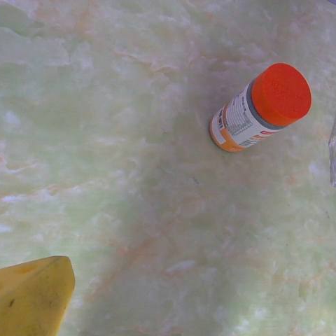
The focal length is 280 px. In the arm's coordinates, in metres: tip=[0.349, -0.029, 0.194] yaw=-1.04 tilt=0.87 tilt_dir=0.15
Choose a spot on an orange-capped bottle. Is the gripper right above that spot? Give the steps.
Orange-capped bottle: pixel (262, 108)
Going straight down, the gripper lands at: (130, 248)
Offset right in the picture: about 0.084 m
Offset up in the picture: about 0.115 m
Picture right, in the arm's axes = (cos(yaw), sin(yaw)) = (cos(-1.04), sin(-1.04)) = (0.506, -0.862)
Picture up, in the arm's axes = (-sin(yaw), cos(yaw)) = (0.862, 0.506)
Move = offset right * picture right + offset up * picture up = 0.084 * (0.506, -0.862) + 0.115 * (0.862, 0.506) = (0.142, -0.014) m
New position = tip + move = (0.349, -0.029) + (0.142, -0.014) = (0.491, -0.043) m
Length of the move = sqrt(0.142^2 + (-0.014)^2) = 0.143 m
Lined up (within 0.02 m)? 0.143 >= 0.02, so no
